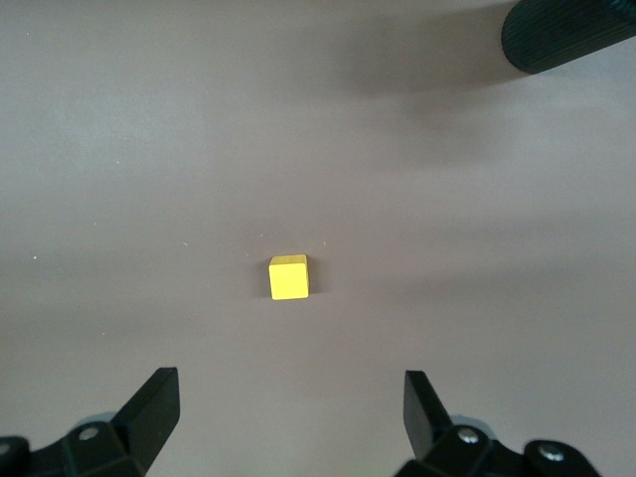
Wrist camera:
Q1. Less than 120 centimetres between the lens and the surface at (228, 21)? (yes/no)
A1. yes

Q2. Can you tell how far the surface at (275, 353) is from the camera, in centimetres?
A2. approx. 59.3 centimetres

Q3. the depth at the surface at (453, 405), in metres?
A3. approx. 0.615 metres

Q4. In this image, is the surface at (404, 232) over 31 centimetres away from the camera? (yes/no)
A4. yes

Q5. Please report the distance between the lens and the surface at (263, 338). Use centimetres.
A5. approx. 58.7 centimetres

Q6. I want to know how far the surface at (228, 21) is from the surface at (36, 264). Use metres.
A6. approx. 0.442 metres

